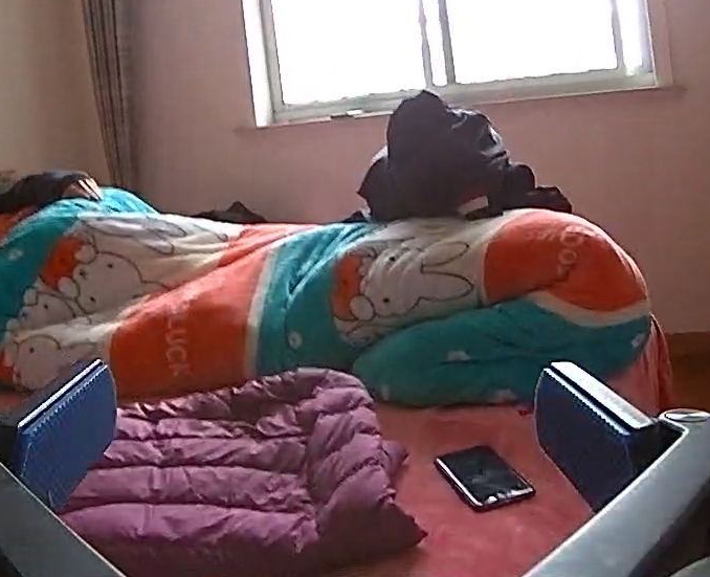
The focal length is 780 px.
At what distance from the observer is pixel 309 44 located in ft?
8.461

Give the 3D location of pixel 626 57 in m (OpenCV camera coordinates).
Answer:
(0.832, -0.700, 2.207)

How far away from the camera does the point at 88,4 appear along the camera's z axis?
8.803 feet

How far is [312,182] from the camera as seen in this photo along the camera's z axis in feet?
8.705

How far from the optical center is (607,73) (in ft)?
7.318

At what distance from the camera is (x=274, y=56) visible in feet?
8.654

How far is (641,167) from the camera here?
222.4 cm

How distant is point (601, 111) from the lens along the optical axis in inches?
88.29

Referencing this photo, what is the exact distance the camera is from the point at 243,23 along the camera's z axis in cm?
260.5

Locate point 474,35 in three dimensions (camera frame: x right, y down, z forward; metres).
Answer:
(0.381, -0.803, 2.366)

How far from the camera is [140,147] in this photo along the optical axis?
2853 millimetres
